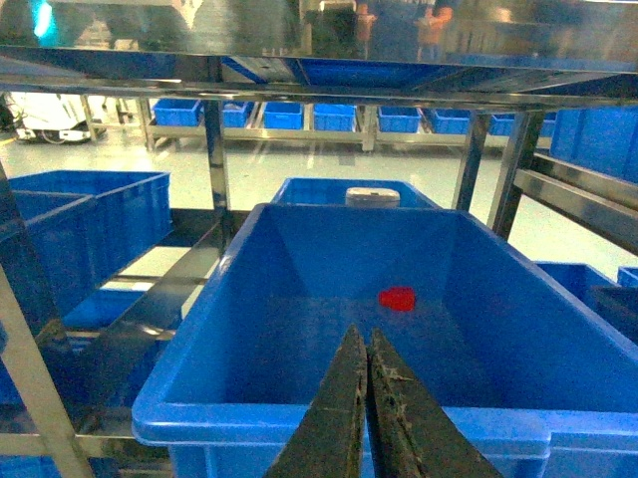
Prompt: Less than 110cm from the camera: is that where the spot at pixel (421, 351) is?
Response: Yes

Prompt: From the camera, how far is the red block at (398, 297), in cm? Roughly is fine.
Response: 69cm

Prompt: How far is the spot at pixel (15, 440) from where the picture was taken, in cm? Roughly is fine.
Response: 43cm

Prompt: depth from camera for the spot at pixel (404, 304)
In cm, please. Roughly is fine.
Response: 69cm

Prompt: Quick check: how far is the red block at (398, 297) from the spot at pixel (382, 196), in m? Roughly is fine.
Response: 0.34m

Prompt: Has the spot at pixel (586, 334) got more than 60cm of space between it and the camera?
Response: No

